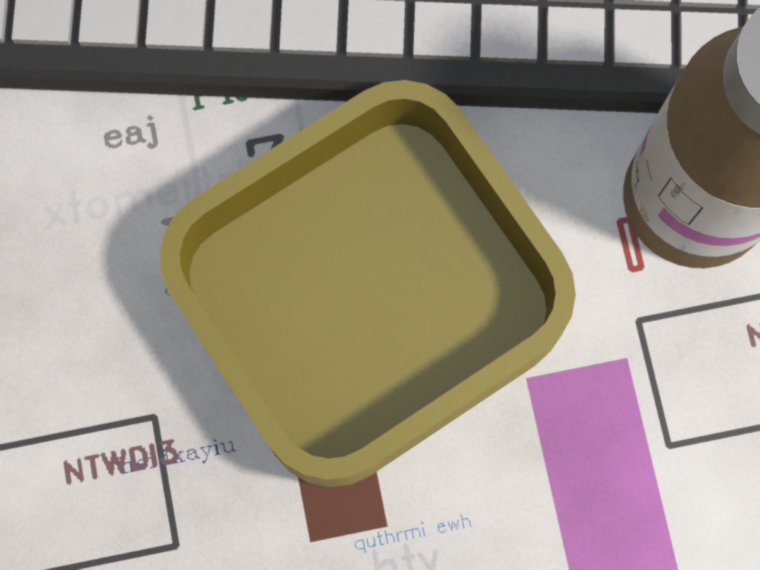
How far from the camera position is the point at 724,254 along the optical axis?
40.4cm

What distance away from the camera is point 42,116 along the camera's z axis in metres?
0.43

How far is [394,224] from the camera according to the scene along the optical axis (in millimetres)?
420

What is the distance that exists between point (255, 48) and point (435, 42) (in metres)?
0.05

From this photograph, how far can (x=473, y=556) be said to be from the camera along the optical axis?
40.3 cm

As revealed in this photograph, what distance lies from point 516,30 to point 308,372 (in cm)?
11.4

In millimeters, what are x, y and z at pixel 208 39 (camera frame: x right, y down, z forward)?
(-49, -70, 420)

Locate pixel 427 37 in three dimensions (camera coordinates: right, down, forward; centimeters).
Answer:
(1.3, -7.0, 41.8)

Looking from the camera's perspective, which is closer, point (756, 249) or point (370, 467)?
point (370, 467)

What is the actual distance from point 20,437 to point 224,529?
0.06 meters

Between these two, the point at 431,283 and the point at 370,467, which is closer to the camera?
the point at 370,467

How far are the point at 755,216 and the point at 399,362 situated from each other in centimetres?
10.7

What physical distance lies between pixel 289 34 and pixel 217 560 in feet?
0.49

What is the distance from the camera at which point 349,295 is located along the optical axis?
0.42 m

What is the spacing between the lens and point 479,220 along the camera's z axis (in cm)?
42.1

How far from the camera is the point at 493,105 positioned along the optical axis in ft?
1.40

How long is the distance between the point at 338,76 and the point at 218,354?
88 mm

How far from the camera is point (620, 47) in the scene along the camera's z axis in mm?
417

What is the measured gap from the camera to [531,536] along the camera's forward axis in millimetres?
404

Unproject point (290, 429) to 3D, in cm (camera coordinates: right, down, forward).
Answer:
(-2.5, 4.0, 40.7)
